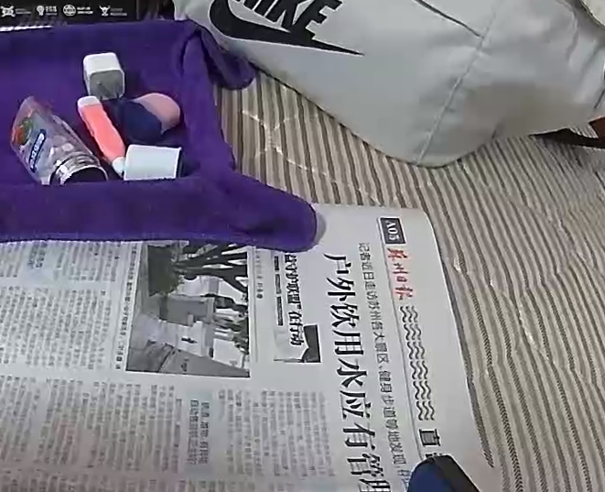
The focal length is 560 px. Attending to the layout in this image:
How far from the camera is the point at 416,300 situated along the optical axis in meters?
0.312

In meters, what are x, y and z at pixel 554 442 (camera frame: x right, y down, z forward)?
(0.144, 0.101, 0.275)

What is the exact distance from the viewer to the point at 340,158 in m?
0.399

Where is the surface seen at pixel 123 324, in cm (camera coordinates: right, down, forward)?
(-9.0, 4.0, 27.1)

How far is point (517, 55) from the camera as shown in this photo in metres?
0.327

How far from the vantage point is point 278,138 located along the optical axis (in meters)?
0.402

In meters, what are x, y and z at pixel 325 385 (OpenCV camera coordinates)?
(0.012, 0.067, 0.269)

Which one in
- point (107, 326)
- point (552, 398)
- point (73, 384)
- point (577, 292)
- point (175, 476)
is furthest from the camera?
point (577, 292)

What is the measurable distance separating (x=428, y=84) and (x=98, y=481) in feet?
1.001

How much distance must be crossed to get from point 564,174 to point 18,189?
0.430m

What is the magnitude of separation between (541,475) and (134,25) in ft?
1.380

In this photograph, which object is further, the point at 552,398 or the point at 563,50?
the point at 563,50

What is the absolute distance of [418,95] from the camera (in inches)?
14.47

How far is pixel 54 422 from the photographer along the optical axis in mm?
225

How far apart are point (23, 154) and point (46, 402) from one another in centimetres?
16.6

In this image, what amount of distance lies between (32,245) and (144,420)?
0.130 m

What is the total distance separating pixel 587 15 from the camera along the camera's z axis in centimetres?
31.6

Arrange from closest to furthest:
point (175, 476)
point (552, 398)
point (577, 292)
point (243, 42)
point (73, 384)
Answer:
1. point (175, 476)
2. point (73, 384)
3. point (552, 398)
4. point (577, 292)
5. point (243, 42)

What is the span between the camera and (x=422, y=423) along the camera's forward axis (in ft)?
0.866

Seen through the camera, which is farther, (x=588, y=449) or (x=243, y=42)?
(x=243, y=42)

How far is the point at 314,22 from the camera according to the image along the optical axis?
384mm

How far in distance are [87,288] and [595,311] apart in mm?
328

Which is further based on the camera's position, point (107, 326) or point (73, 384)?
point (107, 326)
